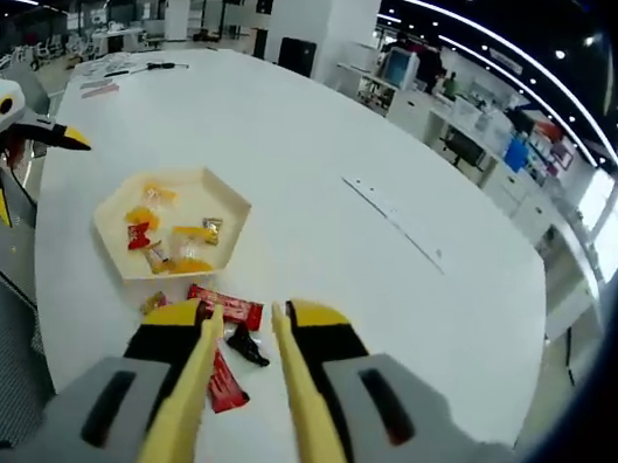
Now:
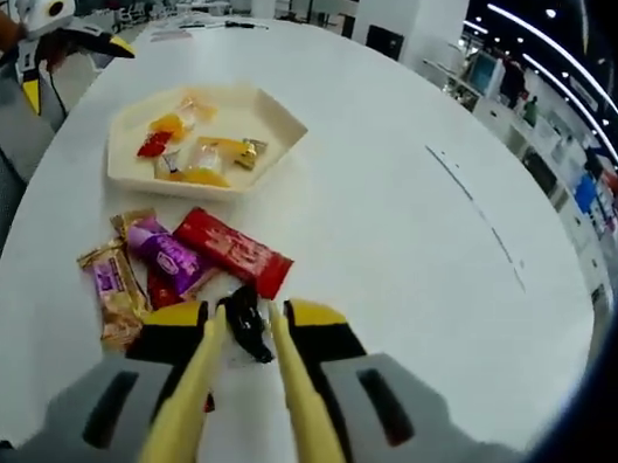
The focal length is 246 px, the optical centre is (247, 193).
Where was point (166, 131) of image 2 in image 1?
[142, 222]
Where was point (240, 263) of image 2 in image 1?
[232, 315]
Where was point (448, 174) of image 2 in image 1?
[363, 201]
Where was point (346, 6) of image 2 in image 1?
[258, 19]
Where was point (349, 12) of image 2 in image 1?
[262, 25]
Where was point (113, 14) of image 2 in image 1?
[32, 50]
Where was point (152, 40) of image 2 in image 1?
[83, 95]
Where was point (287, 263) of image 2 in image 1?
[261, 308]
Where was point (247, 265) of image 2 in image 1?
[237, 315]
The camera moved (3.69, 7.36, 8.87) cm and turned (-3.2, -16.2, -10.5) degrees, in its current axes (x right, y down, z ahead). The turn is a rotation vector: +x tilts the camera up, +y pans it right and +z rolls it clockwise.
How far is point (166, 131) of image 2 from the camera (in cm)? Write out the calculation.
In image 1: (142, 222)
Lens distortion: too large to triangulate
Depth by eye ≈ 25.9 cm
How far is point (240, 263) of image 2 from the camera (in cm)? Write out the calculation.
In image 1: (232, 315)
Lens distortion: too large to triangulate
Depth by eye ≈ 15.6 cm
